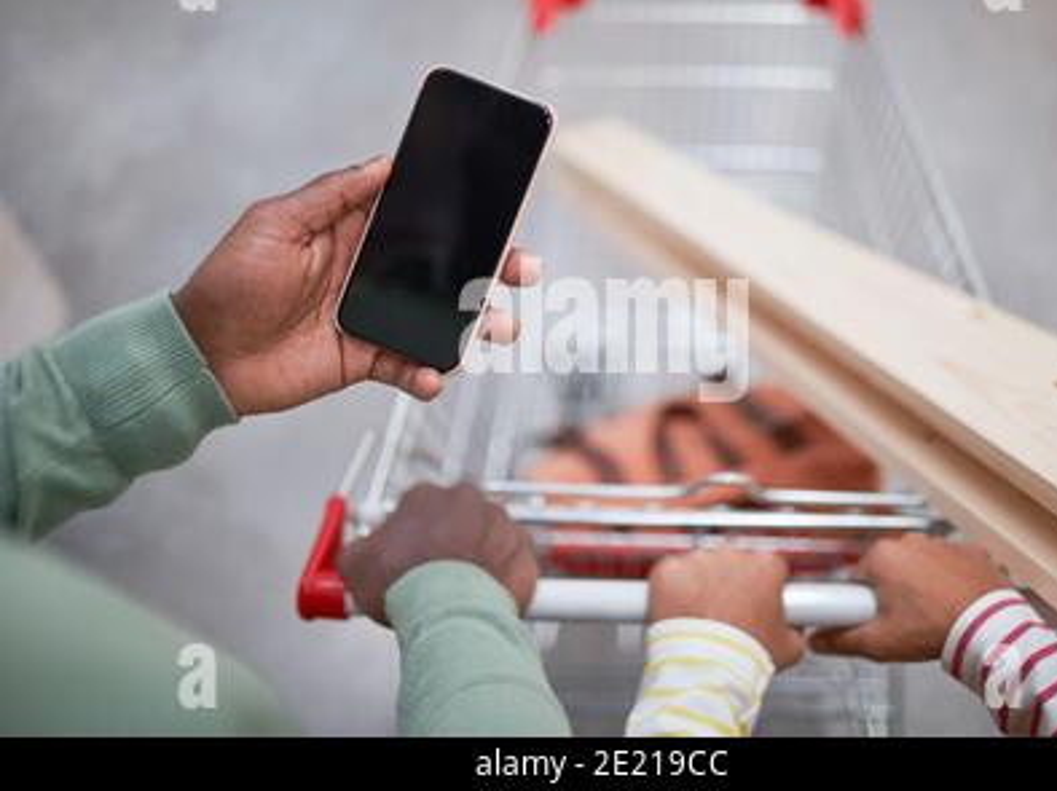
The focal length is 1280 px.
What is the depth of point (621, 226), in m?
1.129
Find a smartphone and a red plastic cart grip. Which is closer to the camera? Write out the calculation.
Smartphone: at (443, 218), depth ≈ 67.7 cm
Red plastic cart grip: at (323, 569), depth ≈ 75.4 cm
Depths: 67.7 < 75.4
Closer to the camera: smartphone
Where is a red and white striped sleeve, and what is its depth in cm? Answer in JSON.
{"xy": [1034, 674], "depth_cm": 67.4}
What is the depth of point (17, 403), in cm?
66.7
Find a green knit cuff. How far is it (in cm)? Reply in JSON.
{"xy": [143, 384], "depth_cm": 66.8}
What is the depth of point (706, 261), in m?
1.005
